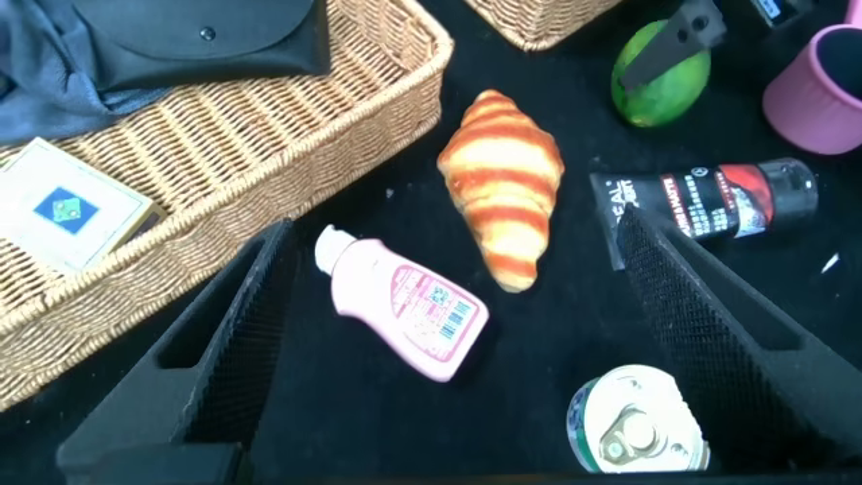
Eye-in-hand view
If the picture were gradually cropped from its right side, which of the can at (633, 430) or the pink bottle at (420, 311) would survive longer?
Answer: The pink bottle
To slide the can at (633, 430) until it touches the pink bottle at (420, 311), which way, left or right, must the can at (633, 430) be pushed as seen in the image?
Answer: Left
Sweeping a ruler's edge top-to-bottom across the picture, which object does it meet first, the pink bottle at (420, 311) or the croissant at (501, 167)?
Answer: The croissant
